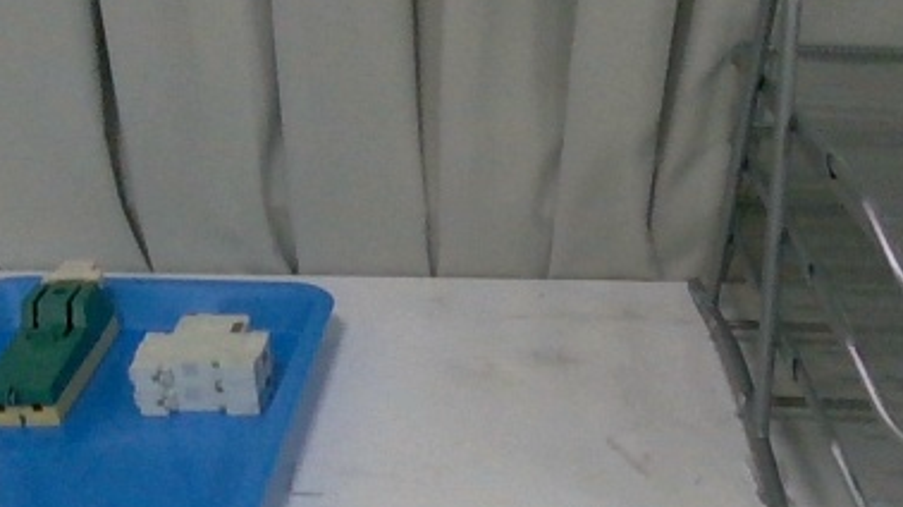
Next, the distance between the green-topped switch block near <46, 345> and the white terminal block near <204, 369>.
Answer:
11.1 cm
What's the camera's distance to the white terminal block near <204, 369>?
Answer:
57.7 cm
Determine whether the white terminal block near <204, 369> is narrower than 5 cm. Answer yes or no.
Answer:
No
